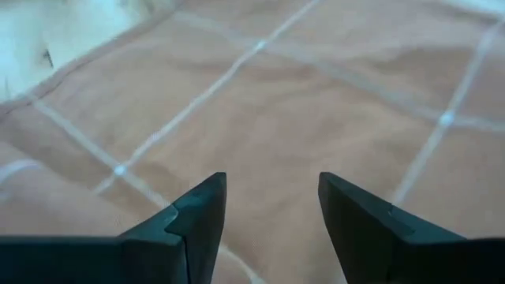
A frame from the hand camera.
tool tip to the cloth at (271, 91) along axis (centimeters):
13.6
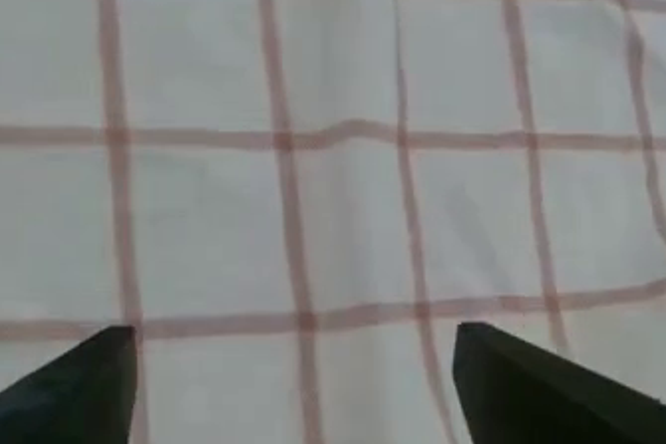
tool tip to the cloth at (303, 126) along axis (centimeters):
13.3
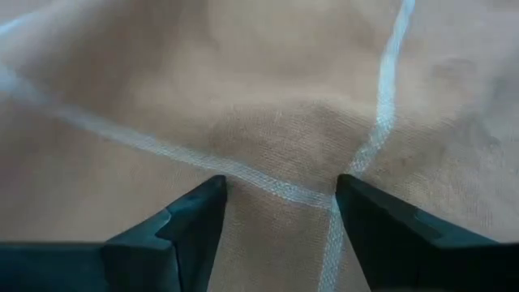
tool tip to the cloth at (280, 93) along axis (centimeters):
1.9
